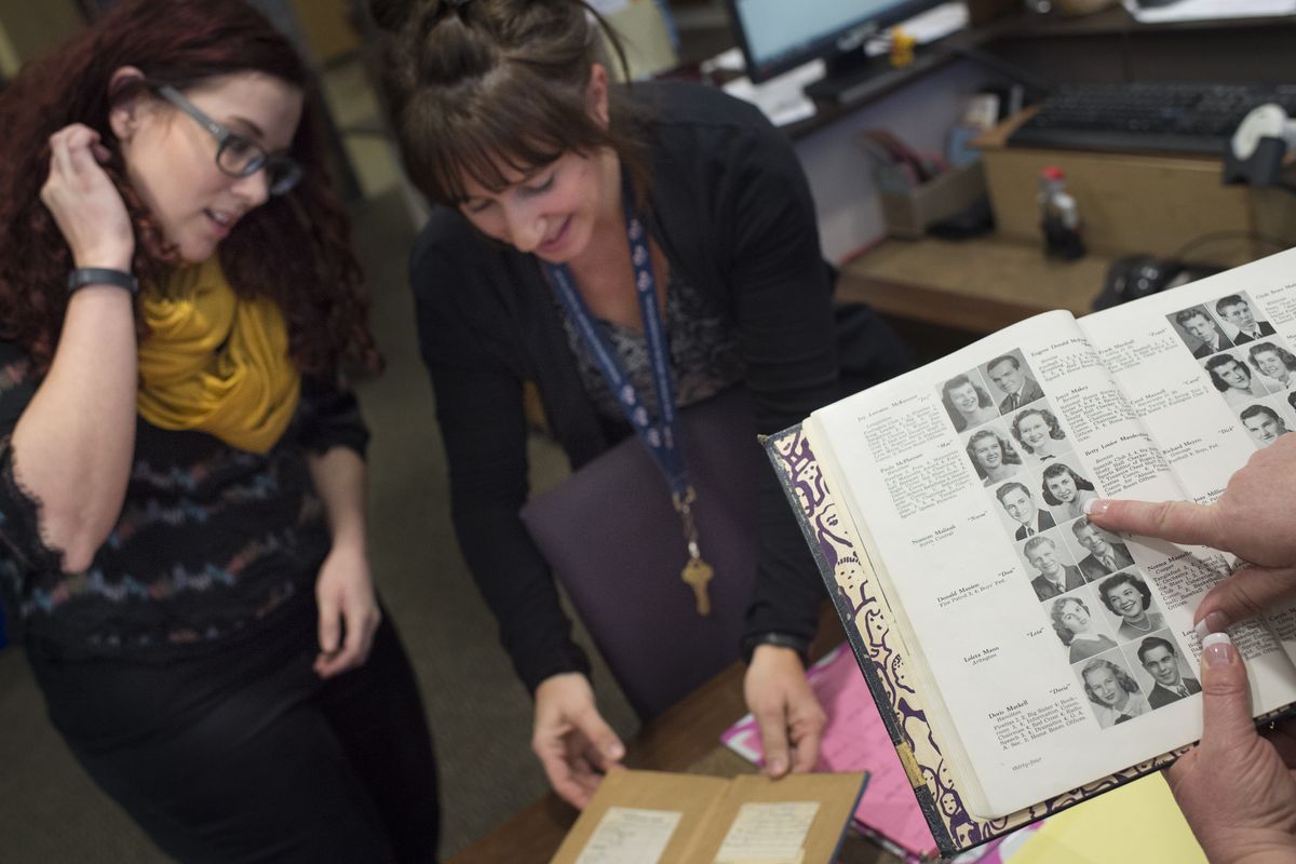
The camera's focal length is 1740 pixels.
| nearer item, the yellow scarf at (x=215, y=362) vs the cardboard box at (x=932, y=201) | yellow scarf |
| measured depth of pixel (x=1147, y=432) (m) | 1.25 |
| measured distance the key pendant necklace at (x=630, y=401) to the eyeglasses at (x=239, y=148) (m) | 0.45 |
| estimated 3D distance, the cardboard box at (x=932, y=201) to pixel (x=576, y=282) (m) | 0.82 |
